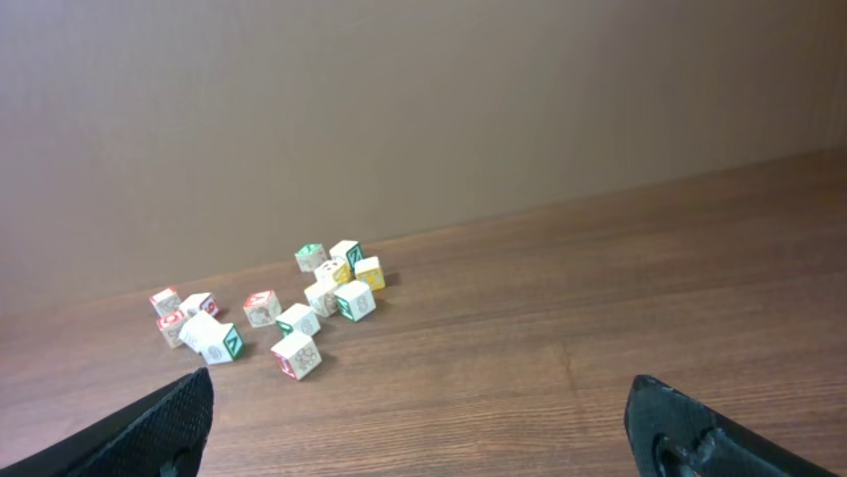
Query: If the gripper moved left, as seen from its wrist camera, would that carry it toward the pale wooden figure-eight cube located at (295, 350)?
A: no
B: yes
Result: B
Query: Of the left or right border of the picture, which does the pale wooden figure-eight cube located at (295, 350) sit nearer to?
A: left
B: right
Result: A
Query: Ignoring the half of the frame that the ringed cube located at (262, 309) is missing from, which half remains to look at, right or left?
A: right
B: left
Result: B
